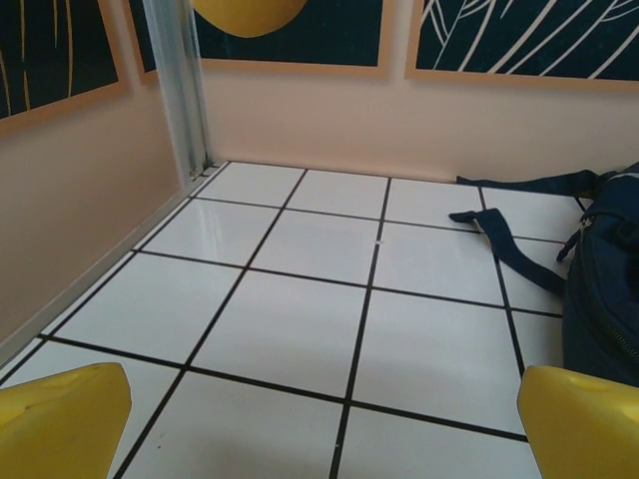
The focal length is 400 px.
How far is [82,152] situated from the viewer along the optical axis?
1.157 ft

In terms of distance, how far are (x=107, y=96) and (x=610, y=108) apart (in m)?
0.506

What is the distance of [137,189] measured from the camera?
1.382 ft

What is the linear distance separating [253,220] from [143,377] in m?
0.185

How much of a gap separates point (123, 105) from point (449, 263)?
0.351 metres

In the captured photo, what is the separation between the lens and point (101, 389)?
0.084 m

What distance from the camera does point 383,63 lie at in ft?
1.424

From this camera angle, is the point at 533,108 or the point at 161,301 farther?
the point at 533,108

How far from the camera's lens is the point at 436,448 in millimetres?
198

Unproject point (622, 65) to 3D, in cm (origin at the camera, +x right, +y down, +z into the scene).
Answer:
(30.0, -17.4, 38.5)

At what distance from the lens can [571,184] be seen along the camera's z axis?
0.437 metres

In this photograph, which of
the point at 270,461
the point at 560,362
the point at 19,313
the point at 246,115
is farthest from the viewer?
the point at 246,115

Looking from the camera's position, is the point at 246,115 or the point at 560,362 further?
the point at 246,115

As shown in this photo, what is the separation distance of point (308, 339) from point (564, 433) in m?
0.189

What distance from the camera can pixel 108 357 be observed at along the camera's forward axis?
24.5 centimetres

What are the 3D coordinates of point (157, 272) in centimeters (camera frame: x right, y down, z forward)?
(-12.8, 2.5, 31.5)

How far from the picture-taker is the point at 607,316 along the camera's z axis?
0.684 feet

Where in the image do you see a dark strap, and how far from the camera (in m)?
(509, 250), 0.330 m
